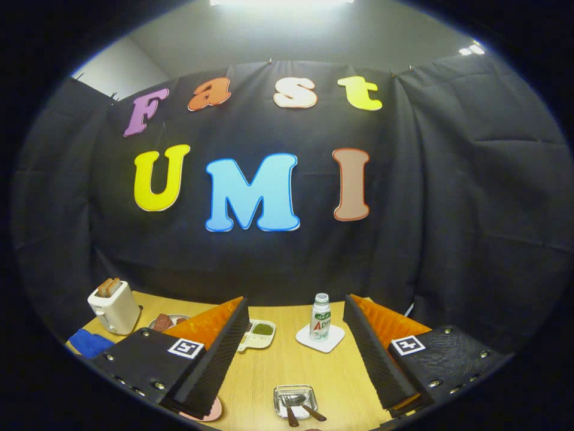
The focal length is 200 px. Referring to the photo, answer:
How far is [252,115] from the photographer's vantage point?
0.67 metres

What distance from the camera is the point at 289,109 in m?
0.67

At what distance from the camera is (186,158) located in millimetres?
674

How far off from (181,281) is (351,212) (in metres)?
0.77

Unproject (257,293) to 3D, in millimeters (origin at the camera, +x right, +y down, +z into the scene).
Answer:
(-122, 356, 721)

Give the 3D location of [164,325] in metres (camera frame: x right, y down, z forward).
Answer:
(-0.422, 0.416, 0.461)

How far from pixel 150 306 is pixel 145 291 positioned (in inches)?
6.12

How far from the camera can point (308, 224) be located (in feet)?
2.32

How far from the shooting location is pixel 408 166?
24.92 inches

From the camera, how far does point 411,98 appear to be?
57.3 centimetres

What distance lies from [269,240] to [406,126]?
76.8 cm

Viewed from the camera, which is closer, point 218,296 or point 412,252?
point 412,252

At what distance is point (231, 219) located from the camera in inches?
27.41

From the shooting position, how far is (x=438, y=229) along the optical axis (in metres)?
0.54

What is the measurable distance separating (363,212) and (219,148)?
2.022 feet

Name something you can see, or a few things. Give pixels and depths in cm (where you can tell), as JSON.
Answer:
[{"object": "desk", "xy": [281, 365], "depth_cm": 37.6}, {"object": "pink plate", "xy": [212, 412]}, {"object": "small square shiny holder", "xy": [295, 395]}]

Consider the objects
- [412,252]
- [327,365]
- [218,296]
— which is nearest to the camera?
[327,365]

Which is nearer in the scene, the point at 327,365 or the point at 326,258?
the point at 327,365
